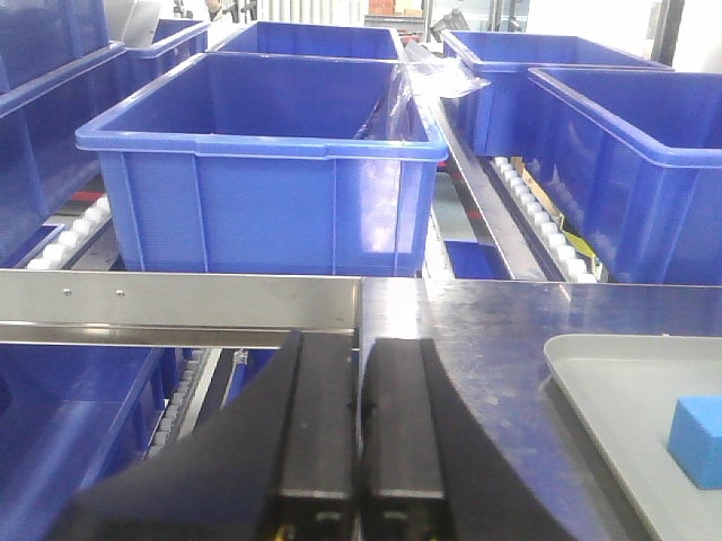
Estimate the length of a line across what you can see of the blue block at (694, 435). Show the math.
Physical span ≈ 4.6 cm
Opposite edges: (694, 396), (694, 484)
Span in pixels = 484 − 396 = 88 px
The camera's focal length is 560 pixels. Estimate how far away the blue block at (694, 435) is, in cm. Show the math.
Depth = focal length × physical span ÷ span in pixels = 560 × 4.6 ÷ 88 = 29.3 cm
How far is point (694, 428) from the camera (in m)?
0.294
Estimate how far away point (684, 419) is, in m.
0.303
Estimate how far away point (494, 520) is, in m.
0.066
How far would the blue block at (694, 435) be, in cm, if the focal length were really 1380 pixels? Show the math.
Depth = focal length × physical span ÷ span in pixels = 1380 × 4.6 ÷ 88 = 72.1 cm
